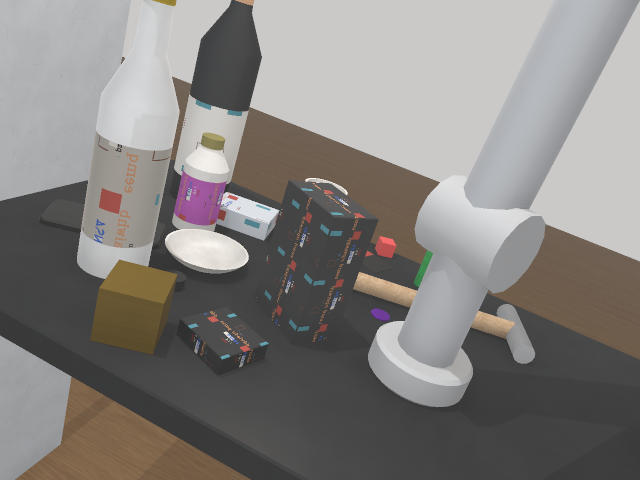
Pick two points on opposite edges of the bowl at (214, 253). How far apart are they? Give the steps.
Actual span ≈ 10.1 cm
Endpoints: (165, 241), (246, 261)
Span in the image = sqrt((246 - 165)^2 + (261 - 241)^2) = 83 px
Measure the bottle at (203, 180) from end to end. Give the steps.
Actual span ≈ 12.8 cm
Endpoints: (193, 228), (214, 134)
Span in the image = sqrt((214 - 193)^2 + (228 - 134)^2) = 96 px
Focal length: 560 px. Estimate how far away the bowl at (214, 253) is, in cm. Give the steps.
Depth = focal length * actual span / span in the image = 560 * 10.1 / 83 = 68.1 cm
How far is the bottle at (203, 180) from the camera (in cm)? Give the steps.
Depth = focal length * actual span / span in the image = 560 * 12.8 / 96 = 74.7 cm
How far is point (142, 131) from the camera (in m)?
0.537
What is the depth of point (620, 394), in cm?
71.0
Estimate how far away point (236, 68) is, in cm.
76.4
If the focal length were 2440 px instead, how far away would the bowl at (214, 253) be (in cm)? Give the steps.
Depth = focal length * actual span / span in the image = 2440 * 10.1 / 83 = 296.9 cm
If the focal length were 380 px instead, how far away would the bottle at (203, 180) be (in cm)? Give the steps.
Depth = focal length * actual span / span in the image = 380 * 12.8 / 96 = 50.7 cm
